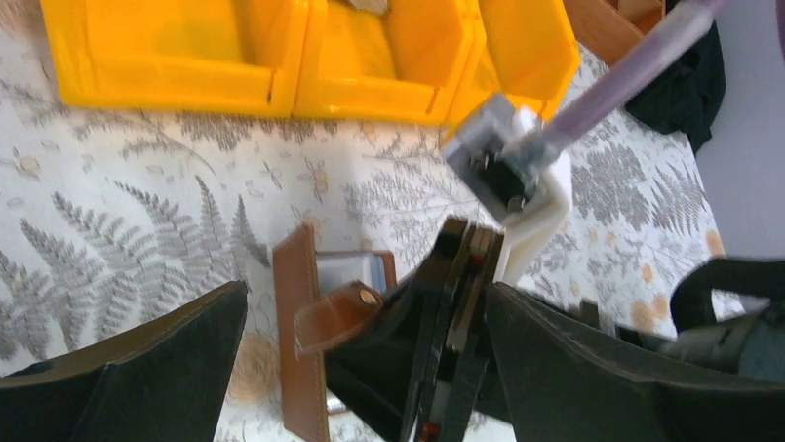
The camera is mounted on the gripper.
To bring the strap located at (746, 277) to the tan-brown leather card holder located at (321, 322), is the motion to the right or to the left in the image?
Left.
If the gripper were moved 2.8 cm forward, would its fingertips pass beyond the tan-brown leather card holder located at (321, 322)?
Yes.
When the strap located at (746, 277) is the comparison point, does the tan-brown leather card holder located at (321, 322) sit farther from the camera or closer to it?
Farther.
